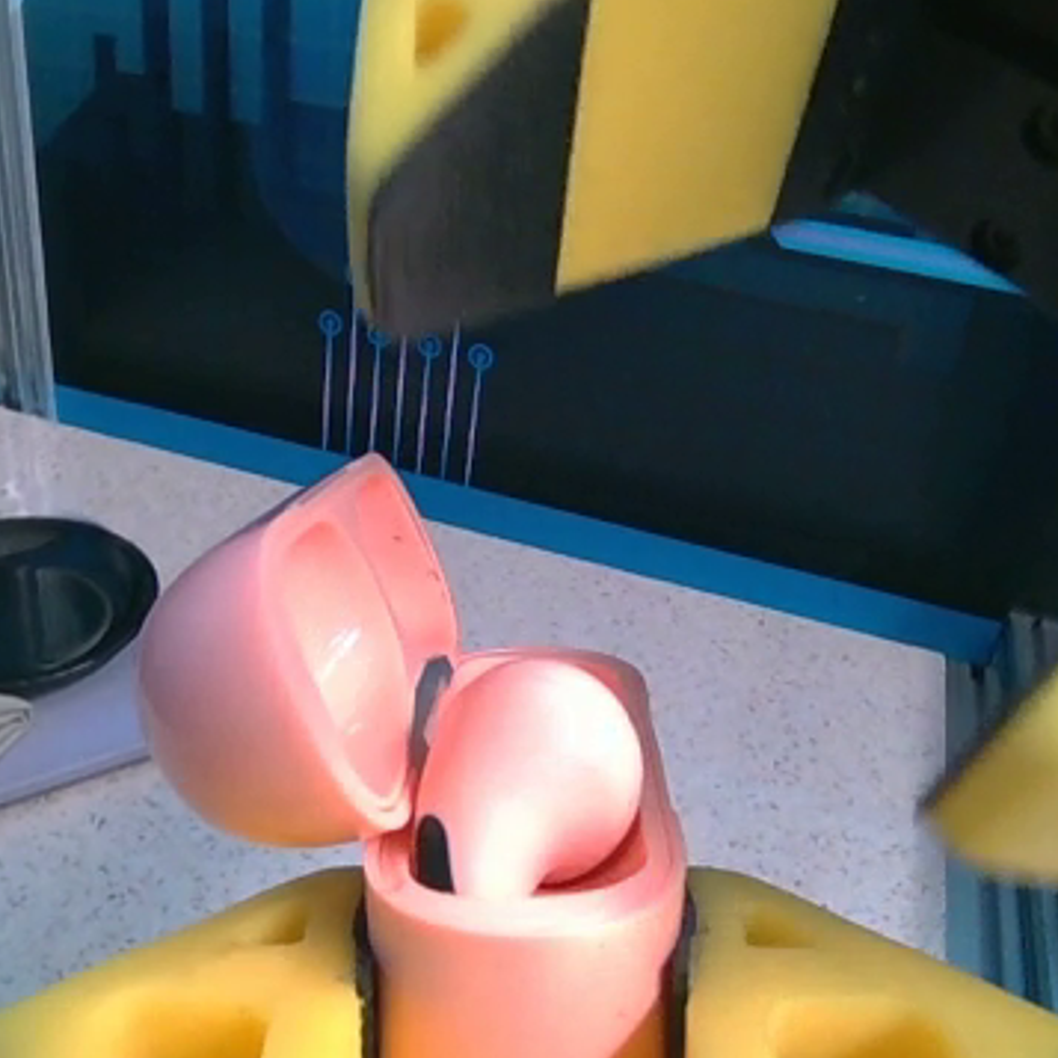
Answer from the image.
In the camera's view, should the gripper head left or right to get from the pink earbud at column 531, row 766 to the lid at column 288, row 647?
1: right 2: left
2
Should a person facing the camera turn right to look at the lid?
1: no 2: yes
2
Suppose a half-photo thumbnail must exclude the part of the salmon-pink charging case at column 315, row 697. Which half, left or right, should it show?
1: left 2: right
2
